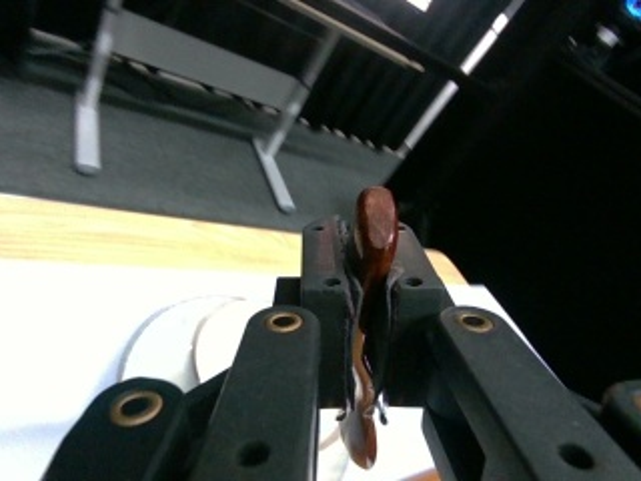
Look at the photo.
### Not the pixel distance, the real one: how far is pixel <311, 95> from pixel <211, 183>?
The 3D distance between pixel <311, 95> and pixel <211, 183> comes to 97.9 centimetres.

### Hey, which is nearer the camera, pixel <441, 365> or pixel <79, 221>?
Weighing pixel <441, 365> against pixel <79, 221> for camera distance, the nearer is pixel <441, 365>.

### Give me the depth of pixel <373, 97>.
The camera sees pixel <373, 97> at a depth of 252.2 centimetres.

